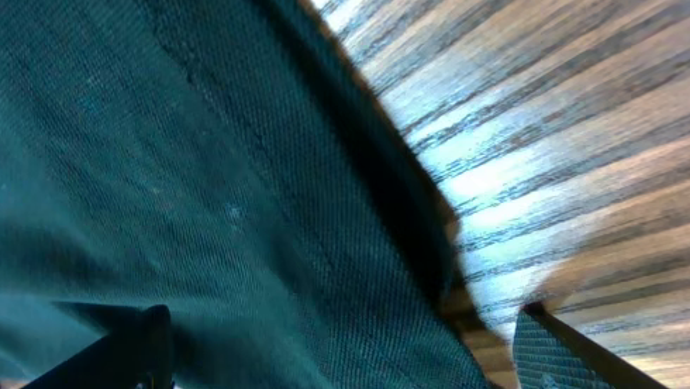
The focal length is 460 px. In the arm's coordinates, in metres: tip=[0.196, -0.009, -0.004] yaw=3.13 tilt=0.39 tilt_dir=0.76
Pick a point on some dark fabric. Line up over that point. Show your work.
Dark fabric: at (158, 164)
Spot straight below the gripper: (362, 308)
Offset right in the image ≈ -0.047 m
Offset up in the image ≈ 0.023 m
Image right, in the arm's axes = (cos(yaw), sin(yaw)) = (cos(3.13), sin(3.13)) = (-1.000, 0.012)
Image up, in the arm's axes = (-sin(yaw), cos(yaw)) = (-0.012, -1.000)
Move = offset right * image right + offset up * image up = -0.047 * (-1.000, 0.012) + 0.023 * (-0.012, -1.000) = (0.047, -0.024) m
Target = tip + move = (0.196, -0.009) + (0.047, -0.024) = (0.243, -0.033) m
Length of the move = sqrt(0.047^2 + (-0.024)^2) = 0.053 m
Lined up before the move (within 0.02 m)? 0.053 >= 0.02, so no
